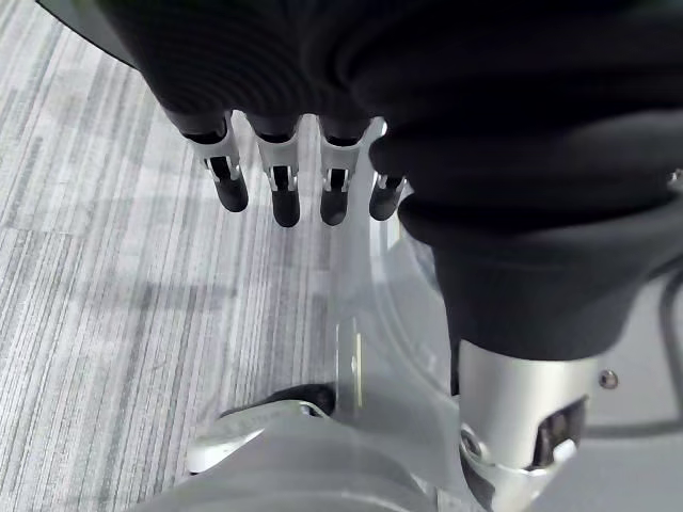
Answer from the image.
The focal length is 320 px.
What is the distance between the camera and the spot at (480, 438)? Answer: The spot at (480, 438) sits 8.0 cm from the camera.
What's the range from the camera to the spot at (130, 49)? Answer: The spot at (130, 49) appears at a camera distance of 6.7 cm.
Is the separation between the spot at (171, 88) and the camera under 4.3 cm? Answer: nope
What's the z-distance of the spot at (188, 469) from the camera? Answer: In this image, the depth of the spot at (188, 469) is roughly 47.9 cm.
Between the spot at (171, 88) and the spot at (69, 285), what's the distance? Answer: The actual distance between the spot at (171, 88) and the spot at (69, 285) is close to 60.2 cm.
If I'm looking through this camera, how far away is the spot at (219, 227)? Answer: The distance from the camera to the spot at (219, 227) is 59.3 cm.
